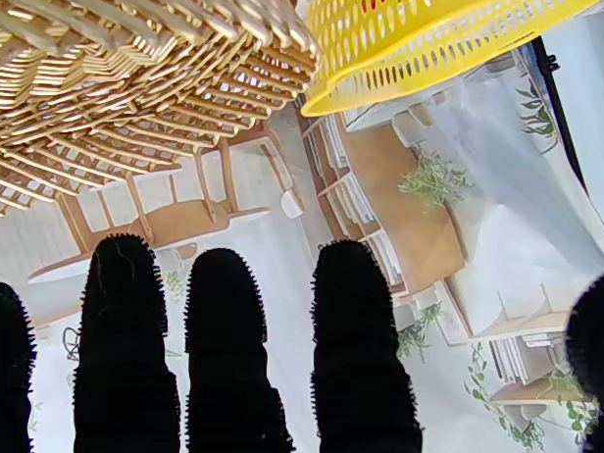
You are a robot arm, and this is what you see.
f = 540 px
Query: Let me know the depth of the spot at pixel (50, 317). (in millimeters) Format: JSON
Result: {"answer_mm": 629}
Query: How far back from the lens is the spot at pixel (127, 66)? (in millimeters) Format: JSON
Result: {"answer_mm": 310}
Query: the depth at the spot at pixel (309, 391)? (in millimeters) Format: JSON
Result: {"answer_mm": 858}
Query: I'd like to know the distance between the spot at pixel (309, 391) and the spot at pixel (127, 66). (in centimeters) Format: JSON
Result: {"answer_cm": 67}
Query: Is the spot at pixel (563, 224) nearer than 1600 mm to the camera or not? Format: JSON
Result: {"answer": true}
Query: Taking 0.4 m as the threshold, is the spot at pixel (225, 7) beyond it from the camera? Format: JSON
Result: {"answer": false}
